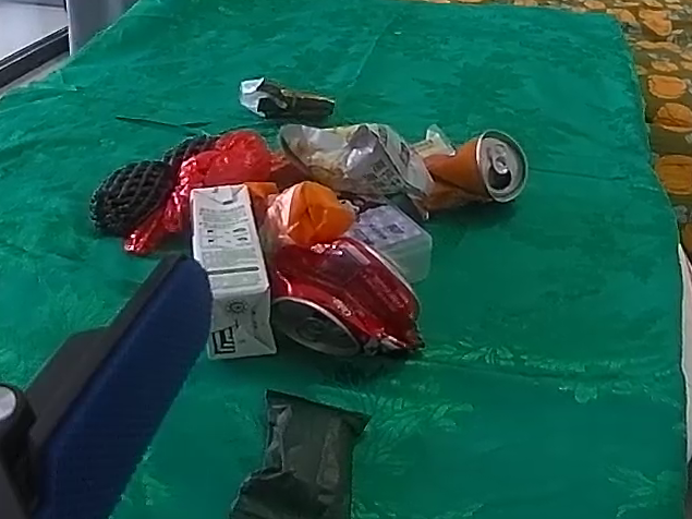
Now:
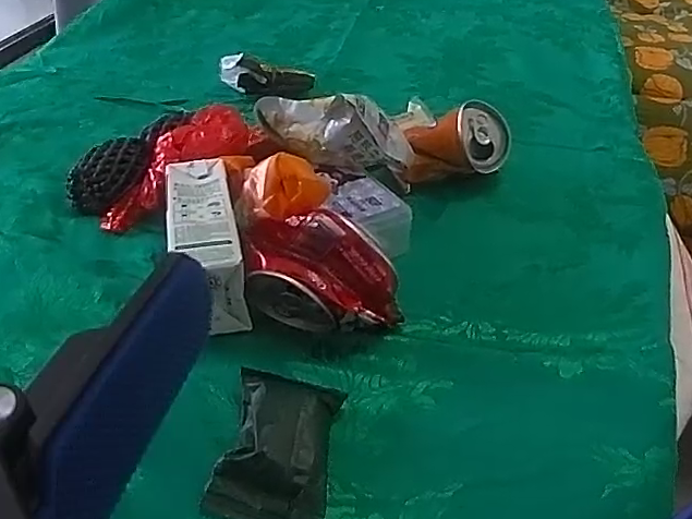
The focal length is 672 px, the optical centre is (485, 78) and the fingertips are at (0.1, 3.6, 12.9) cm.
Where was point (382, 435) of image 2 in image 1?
[404, 456]
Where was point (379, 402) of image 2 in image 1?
[401, 425]
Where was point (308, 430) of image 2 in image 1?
[333, 451]
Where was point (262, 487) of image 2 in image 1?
[288, 506]
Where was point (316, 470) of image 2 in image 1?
[341, 490]
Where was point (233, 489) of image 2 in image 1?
[260, 507]
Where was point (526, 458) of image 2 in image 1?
[544, 480]
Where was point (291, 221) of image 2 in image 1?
[316, 249]
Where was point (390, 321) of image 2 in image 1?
[411, 346]
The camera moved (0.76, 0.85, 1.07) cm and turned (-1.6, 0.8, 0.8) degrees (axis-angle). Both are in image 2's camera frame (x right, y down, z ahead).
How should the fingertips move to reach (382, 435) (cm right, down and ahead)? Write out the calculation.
In image 1: (404, 456)
Lens distortion: too large to triangulate
Depth by eye ≈ 28.1 cm
Right of the camera ≈ -4.9 cm
Down from the camera ≈ 16.8 cm
From the fingertips = (right, down, depth) - fingertips = (-4.9, 16.8, 28.1) - (0.1, 3.6, 12.9) = (-5.0, 13.2, 15.2) cm
Between the fingers? no
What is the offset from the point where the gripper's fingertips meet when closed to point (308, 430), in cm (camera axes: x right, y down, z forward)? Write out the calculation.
In image 1: (333, 451)
Lens distortion: too large to triangulate
Depth by eye ≈ 26.5 cm
Right of the camera ≈ -8.0 cm
Down from the camera ≈ 15.8 cm
From the fingertips = (right, down, depth) - fingertips = (-8.0, 15.8, 26.5) - (0.1, 3.6, 12.9) = (-8.1, 12.2, 13.6) cm
Between the fingers? no
